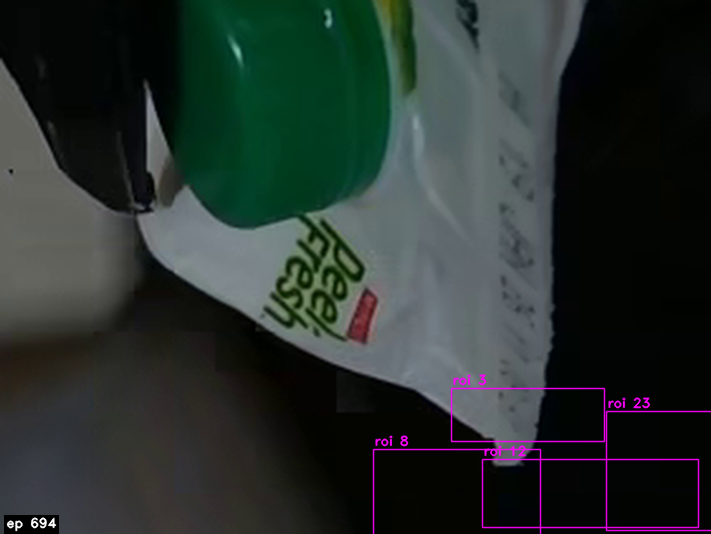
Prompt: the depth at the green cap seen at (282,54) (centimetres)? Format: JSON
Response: {"result_cm": 7.2}

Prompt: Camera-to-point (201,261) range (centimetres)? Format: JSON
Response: {"result_cm": 11.9}

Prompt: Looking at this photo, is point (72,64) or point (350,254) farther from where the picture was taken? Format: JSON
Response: {"result": "point (350,254)"}

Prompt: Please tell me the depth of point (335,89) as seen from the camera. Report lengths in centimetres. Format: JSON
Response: {"result_cm": 7.5}

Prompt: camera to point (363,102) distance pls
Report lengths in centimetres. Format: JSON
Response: {"result_cm": 7.7}

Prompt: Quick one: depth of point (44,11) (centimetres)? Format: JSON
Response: {"result_cm": 7.4}

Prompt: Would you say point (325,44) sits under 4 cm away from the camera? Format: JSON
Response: {"result": false}

